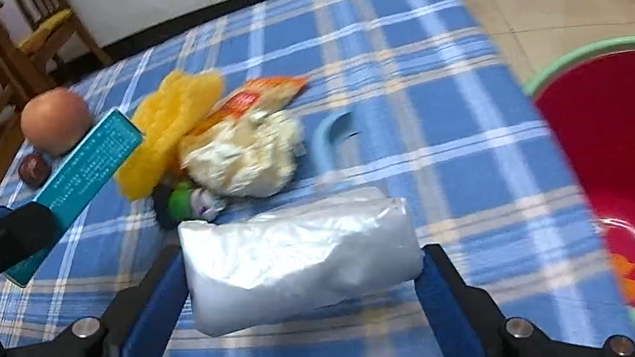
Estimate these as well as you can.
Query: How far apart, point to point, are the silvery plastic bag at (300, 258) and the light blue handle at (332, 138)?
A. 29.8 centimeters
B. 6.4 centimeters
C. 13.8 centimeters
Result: C.
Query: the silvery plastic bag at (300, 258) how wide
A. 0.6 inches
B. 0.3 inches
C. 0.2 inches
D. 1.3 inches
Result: D.
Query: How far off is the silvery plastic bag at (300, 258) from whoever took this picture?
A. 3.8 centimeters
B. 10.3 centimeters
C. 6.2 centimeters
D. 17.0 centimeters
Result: B.
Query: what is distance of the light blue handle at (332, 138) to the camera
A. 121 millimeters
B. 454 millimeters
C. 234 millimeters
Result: C.
